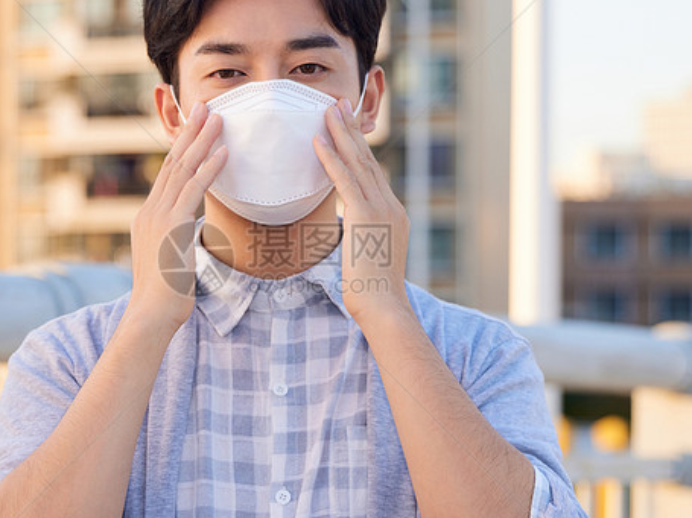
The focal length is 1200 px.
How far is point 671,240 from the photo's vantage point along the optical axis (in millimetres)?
57086

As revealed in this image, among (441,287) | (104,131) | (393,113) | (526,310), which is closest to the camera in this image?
(393,113)

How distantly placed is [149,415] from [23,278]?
66 cm

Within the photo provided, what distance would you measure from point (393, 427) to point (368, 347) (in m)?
0.10

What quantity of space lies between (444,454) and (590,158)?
77.4 metres

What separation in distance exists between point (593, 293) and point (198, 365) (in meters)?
57.0

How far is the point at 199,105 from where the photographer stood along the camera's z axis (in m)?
1.36

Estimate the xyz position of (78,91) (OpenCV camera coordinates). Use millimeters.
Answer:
(-8000, -5005, 35565)

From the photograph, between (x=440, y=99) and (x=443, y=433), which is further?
(x=440, y=99)

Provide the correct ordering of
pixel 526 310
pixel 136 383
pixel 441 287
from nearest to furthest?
pixel 136 383
pixel 526 310
pixel 441 287

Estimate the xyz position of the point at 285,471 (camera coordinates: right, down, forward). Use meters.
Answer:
(-0.07, 0.25, 1.40)

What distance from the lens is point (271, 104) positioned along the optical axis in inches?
54.2

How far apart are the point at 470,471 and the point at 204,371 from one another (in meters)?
0.35

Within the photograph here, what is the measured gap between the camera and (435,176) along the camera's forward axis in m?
35.8

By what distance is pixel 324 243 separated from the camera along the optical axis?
1525mm

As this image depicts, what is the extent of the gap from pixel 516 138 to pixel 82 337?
10.8 ft

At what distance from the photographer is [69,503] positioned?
4.09 feet

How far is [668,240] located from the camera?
57.1 metres

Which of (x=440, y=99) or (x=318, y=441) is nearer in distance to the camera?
(x=318, y=441)

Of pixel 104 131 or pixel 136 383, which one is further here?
pixel 104 131

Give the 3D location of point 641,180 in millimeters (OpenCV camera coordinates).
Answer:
(15828, -4255, 65740)

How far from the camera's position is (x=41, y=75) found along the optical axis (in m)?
35.7

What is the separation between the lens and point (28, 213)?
125ft
